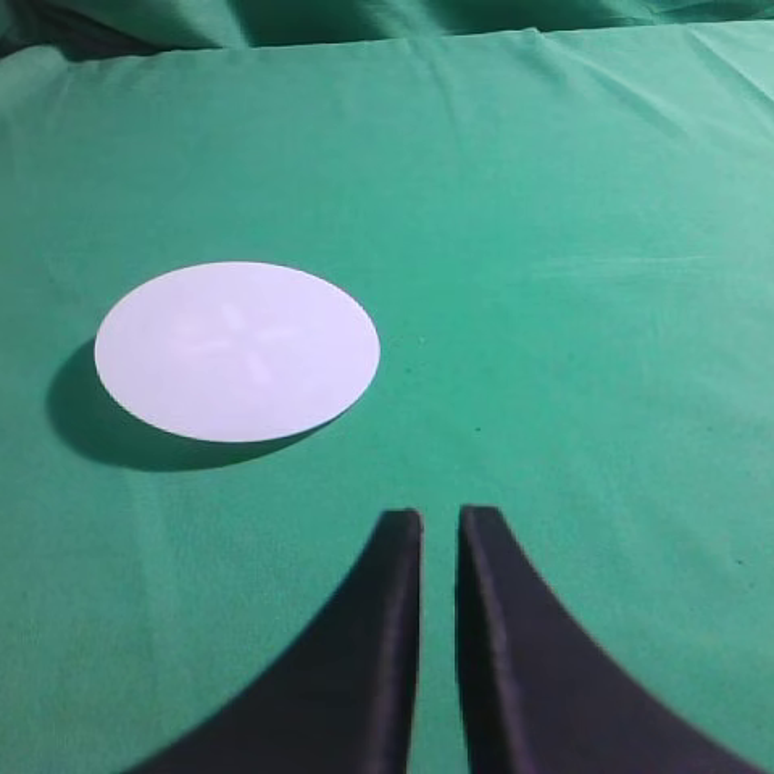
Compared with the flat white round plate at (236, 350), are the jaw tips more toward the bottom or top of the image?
The jaw tips are nearer the bottom of the image than the flat white round plate at (236, 350).
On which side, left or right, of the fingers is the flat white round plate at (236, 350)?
Hmm, left.
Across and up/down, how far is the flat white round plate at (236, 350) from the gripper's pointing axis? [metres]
Move 0.086 metres to the left and 0.045 metres down.
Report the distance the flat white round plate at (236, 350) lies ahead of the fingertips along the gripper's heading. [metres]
Something like 0.217 metres.
